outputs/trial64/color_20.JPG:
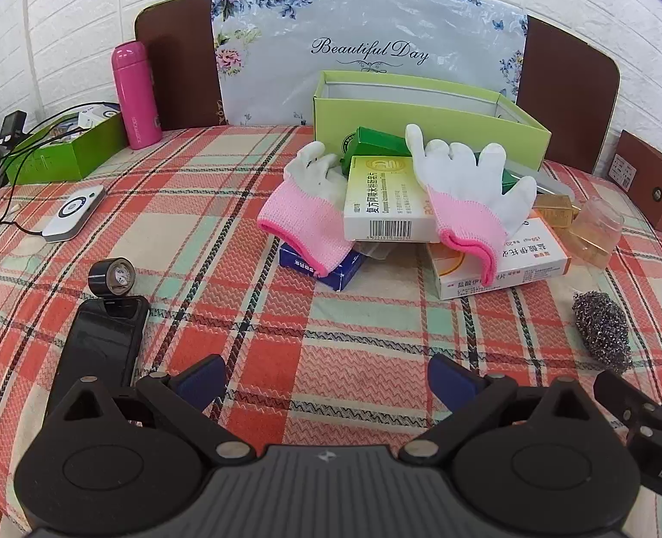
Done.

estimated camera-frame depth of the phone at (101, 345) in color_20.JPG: 178 mm
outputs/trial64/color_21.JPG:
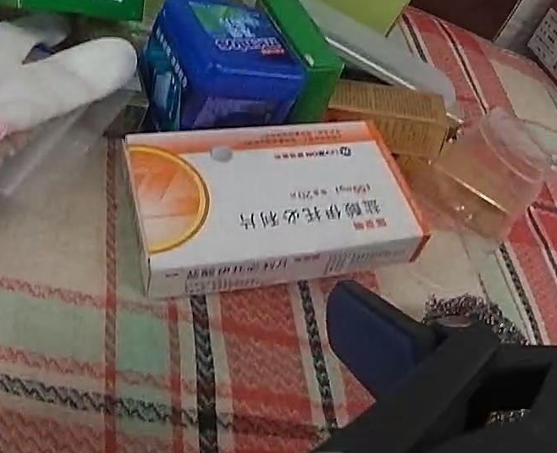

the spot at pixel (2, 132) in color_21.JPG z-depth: 200 mm
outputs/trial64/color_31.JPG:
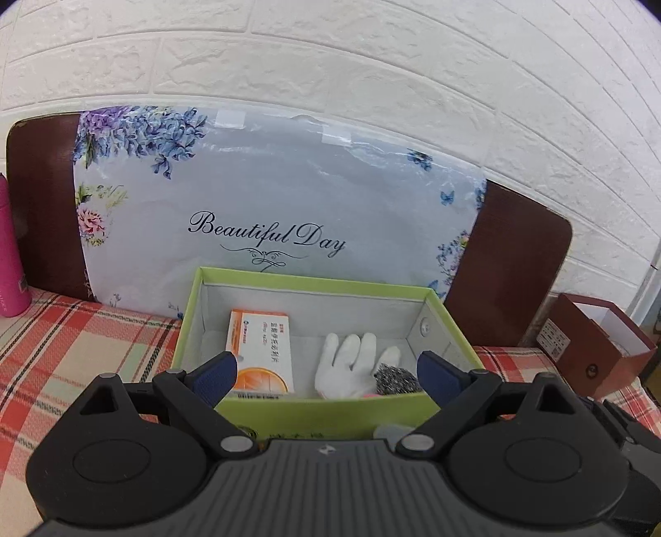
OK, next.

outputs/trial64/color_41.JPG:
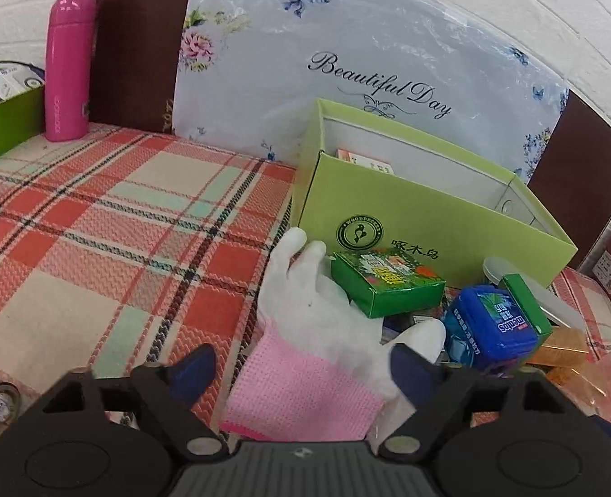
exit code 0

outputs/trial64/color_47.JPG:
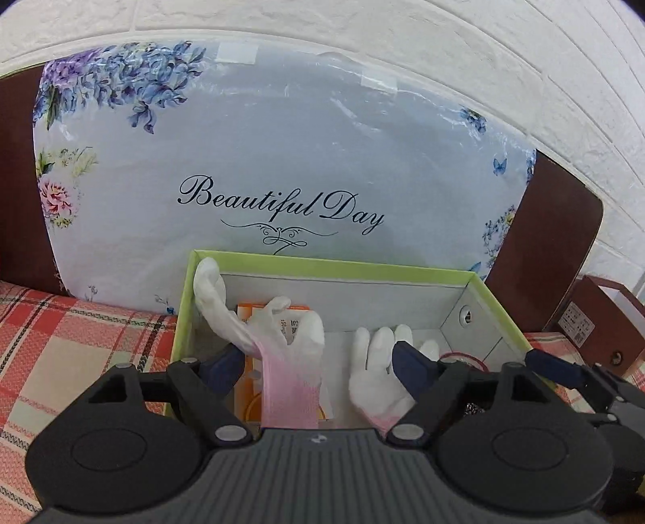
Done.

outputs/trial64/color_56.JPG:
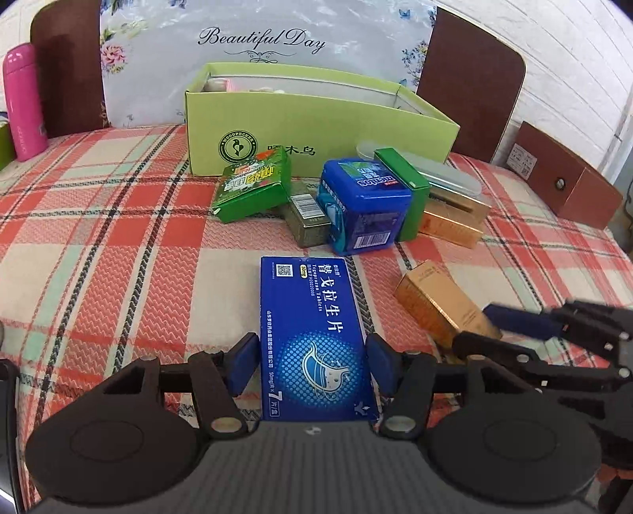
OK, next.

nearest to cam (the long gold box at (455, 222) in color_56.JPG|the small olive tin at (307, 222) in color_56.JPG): The small olive tin
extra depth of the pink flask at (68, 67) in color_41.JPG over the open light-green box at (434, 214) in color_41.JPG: 41 mm
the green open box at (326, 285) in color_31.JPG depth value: 342 mm
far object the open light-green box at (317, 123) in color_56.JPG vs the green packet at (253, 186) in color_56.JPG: The open light-green box
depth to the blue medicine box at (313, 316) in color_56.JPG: 151 mm
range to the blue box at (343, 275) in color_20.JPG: 225 mm
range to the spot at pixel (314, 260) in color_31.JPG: 345 mm
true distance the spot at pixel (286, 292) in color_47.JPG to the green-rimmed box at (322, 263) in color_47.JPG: 40 mm
